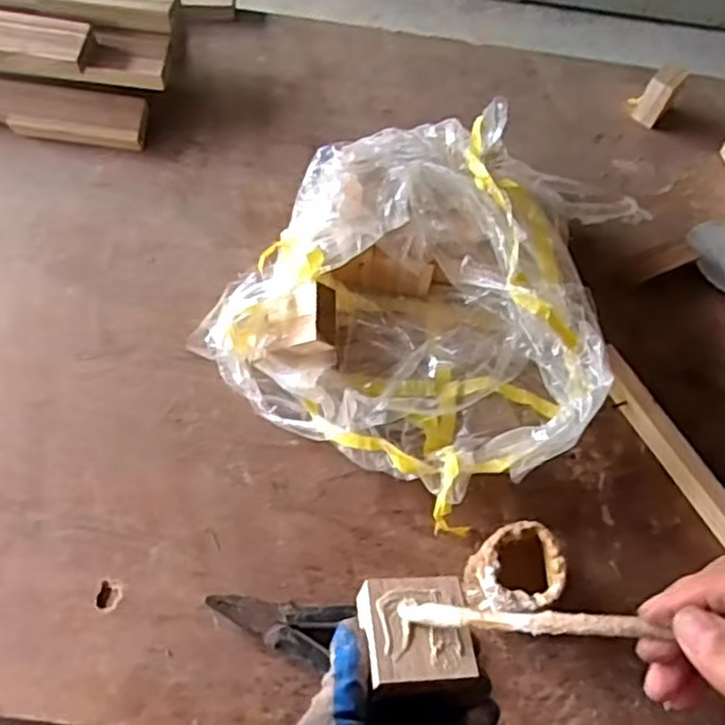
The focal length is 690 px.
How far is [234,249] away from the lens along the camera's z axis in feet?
2.354

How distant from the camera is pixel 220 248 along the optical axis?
719mm

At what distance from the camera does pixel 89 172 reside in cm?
75.6

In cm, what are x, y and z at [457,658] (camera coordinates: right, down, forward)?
(5.6, 17.3, 40.2)

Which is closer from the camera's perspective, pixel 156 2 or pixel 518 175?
pixel 518 175

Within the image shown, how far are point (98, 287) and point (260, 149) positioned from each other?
244 mm

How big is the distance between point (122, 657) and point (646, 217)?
0.677m

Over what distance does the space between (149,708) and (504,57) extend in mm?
794

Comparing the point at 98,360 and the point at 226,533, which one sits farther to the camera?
the point at 98,360

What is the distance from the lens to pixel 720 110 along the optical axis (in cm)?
82.1

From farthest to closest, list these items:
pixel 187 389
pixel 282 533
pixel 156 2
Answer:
pixel 156 2 > pixel 187 389 > pixel 282 533

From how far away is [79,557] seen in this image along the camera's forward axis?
57.4 cm

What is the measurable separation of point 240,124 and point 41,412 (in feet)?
1.305

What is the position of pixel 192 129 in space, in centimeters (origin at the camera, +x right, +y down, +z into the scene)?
(-19.7, -27.0, 80.0)

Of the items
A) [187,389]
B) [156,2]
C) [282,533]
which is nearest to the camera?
[282,533]

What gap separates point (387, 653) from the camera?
395 mm

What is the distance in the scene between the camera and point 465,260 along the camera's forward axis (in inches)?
24.91

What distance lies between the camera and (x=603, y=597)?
0.590 m

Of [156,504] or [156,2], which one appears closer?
[156,504]

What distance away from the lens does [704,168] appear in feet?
2.613

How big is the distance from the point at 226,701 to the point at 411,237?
16.61 inches

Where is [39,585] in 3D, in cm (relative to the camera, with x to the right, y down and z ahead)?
(-26.3, 18.1, 56.1)

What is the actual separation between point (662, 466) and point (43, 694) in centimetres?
56.0
